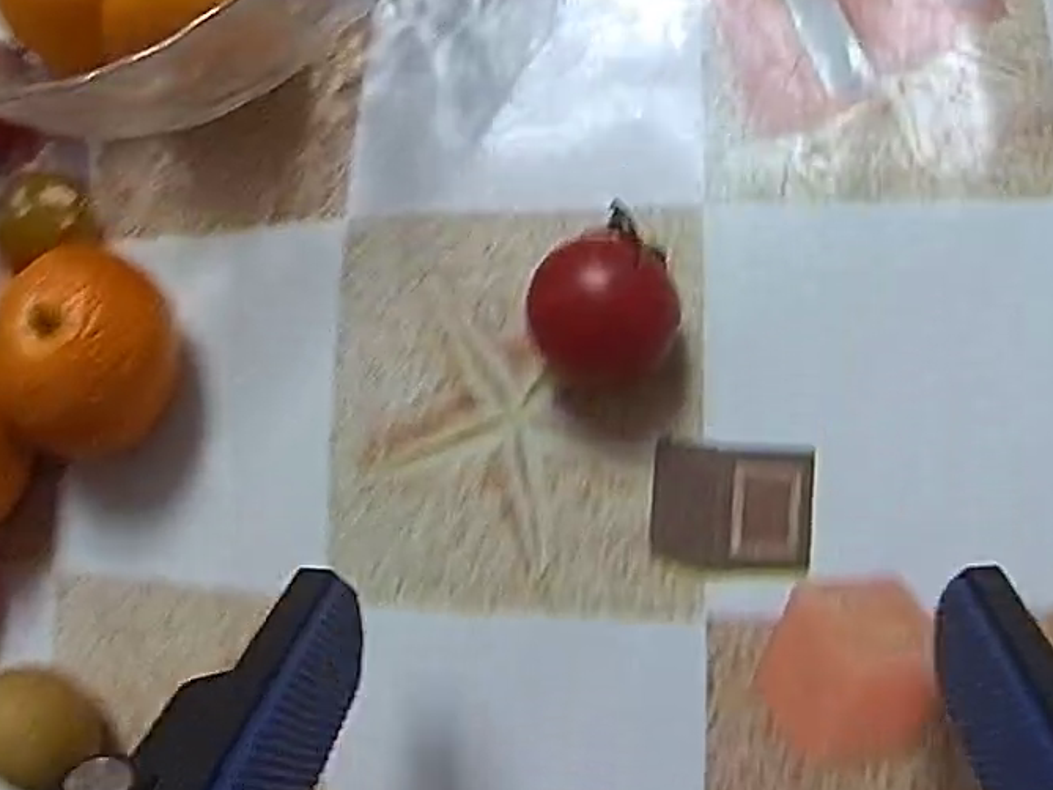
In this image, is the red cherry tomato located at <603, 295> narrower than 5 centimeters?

Yep

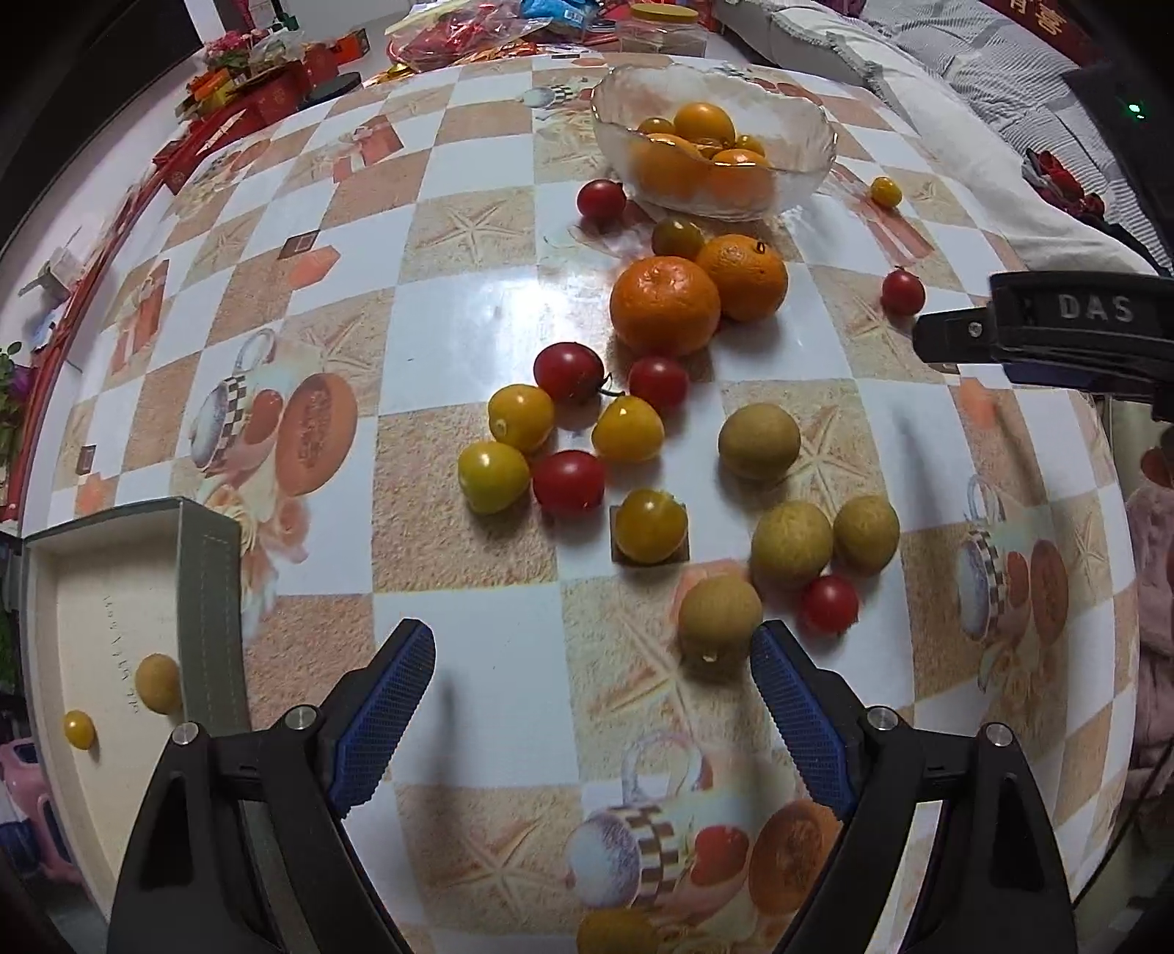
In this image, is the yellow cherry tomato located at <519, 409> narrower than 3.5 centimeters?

Yep

